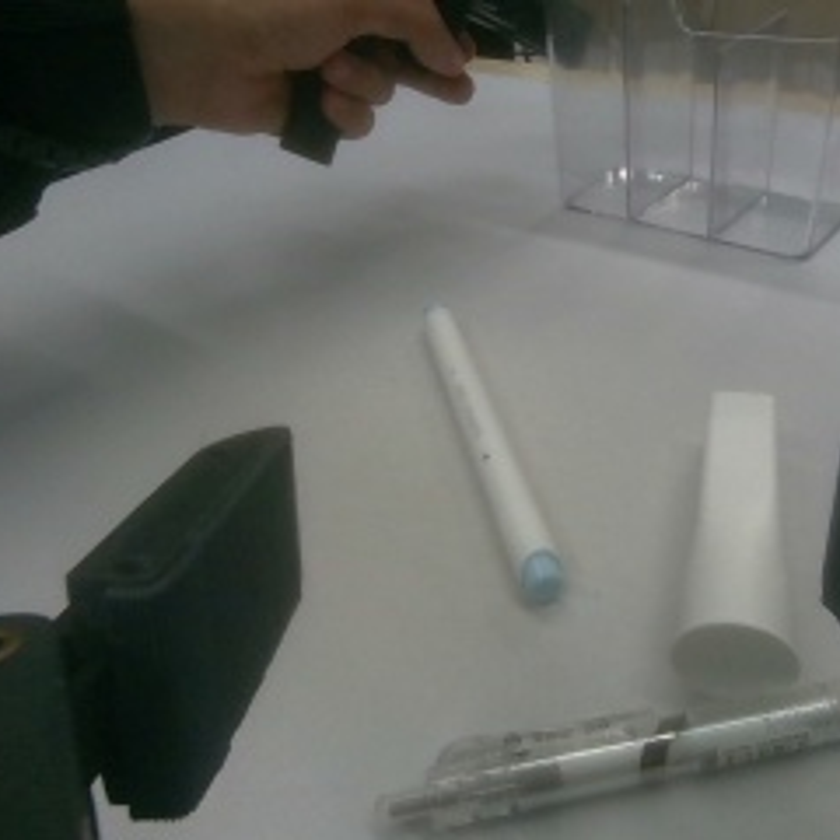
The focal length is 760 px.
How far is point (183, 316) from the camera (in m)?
0.34
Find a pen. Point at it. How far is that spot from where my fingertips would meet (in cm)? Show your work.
Where the fingertips would meet: at (552, 465), depth ~ 11.2 cm
Pen: at (512, 775), depth ~ 15.9 cm
Forward = object depth - fingertip depth = 15.9 - 11.2 = 4.7 cm
Right of the fingertips ~ -0.4 cm
Down from the fingertips ~ 6.8 cm
Distance = sqrt(forward**2 + right**2 + down**2) = sqrt(4.7**2 + (-0.4)**2 + 6.8**2) = 8.3 cm
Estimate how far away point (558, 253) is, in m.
0.35
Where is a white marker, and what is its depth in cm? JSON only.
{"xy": [505, 488], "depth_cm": 21.8}
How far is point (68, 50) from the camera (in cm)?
27.6
